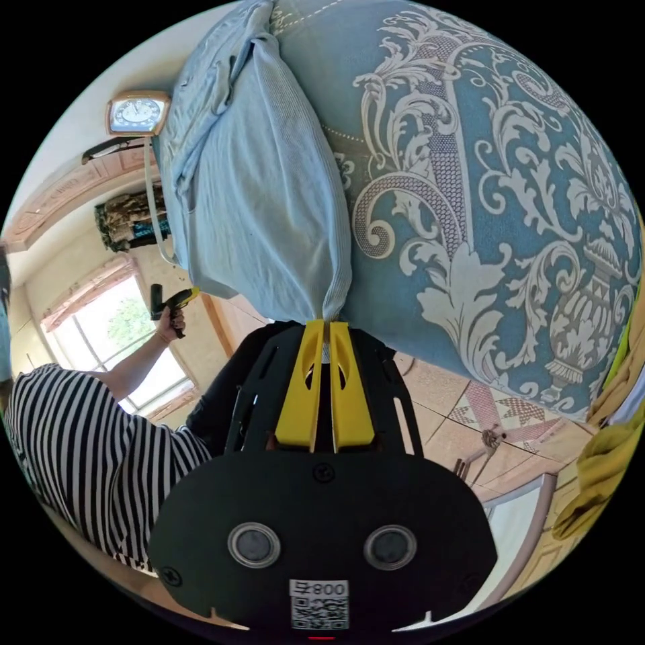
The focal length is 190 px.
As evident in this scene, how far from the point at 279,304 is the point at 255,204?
170 millimetres

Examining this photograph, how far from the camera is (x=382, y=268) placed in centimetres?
17.8

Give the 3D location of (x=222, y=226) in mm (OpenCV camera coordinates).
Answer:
(-243, -238, 366)

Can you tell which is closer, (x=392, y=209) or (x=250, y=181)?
(x=392, y=209)

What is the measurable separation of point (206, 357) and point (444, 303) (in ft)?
13.89

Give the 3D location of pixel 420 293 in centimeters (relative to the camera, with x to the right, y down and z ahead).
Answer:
(8.9, -3.2, 16.3)

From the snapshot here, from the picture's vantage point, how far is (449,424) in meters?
1.02

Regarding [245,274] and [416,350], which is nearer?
[416,350]

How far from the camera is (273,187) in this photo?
0.704ft

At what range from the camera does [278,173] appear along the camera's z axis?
196mm

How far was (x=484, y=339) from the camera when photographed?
0.14 metres

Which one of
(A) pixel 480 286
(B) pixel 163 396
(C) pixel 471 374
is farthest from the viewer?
(B) pixel 163 396

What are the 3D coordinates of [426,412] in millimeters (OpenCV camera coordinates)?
(704, 584, 1130)

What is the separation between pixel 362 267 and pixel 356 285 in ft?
0.08

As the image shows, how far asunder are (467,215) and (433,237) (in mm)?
35

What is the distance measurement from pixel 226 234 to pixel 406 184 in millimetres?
389

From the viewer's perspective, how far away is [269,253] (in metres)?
0.28

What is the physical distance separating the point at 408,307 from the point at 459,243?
0.08m

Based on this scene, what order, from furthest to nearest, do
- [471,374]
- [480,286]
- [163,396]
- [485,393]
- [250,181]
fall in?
[163,396] > [485,393] > [250,181] > [471,374] > [480,286]

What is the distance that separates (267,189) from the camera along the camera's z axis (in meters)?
0.23

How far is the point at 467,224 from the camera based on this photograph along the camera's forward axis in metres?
0.11

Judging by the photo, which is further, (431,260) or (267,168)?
(267,168)

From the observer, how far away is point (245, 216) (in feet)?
0.92
